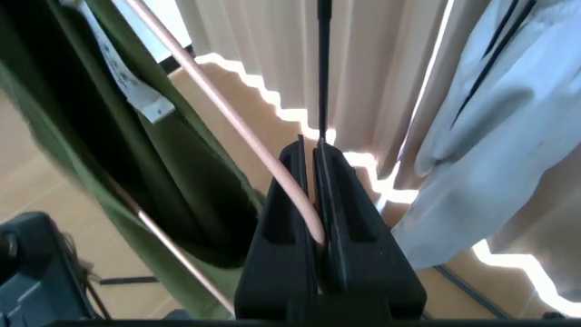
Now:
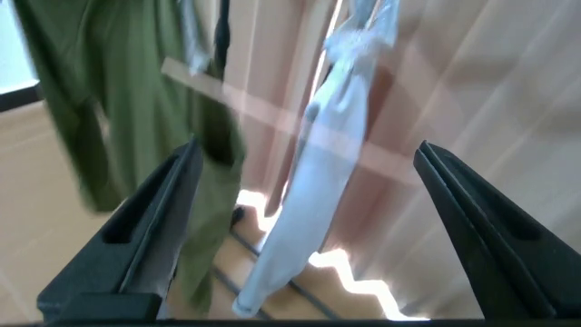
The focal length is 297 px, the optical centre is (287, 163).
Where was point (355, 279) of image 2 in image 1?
[492, 252]
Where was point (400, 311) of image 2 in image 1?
[560, 294]
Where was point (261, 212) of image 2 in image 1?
[373, 173]
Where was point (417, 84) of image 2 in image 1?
out of view
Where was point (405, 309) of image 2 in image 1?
[567, 293]
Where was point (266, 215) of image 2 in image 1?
[379, 177]
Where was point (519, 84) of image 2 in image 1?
out of view
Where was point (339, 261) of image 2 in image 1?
hidden
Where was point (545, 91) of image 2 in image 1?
out of view
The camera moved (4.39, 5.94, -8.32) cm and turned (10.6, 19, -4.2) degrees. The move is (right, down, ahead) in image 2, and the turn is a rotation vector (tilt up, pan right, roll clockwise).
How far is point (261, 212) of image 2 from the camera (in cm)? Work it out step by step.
Same point in image 1: (373, 173)
Lens distortion: small
Corrected for the turn = (373, 173) rotated by (-10.6, -19, 4.2) degrees = (270, 231)
Disparity in y = 231 − 212 = 19 px
Pixels from centre = 231 − 163 = 68 px
Depth = (focal length × move down − pixels from centre × move ahead) ÷ disparity = (297 × 5.94 − 68 × (-8.32)) ÷ 19 = (1764.18 − (-565.76)) ÷ 19 = 2329.94 ÷ 19 = 122.6 cm
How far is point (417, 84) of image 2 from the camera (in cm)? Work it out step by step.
Same point in image 1: out of view, so can't triangulate
Depth ≈ 59.3 cm
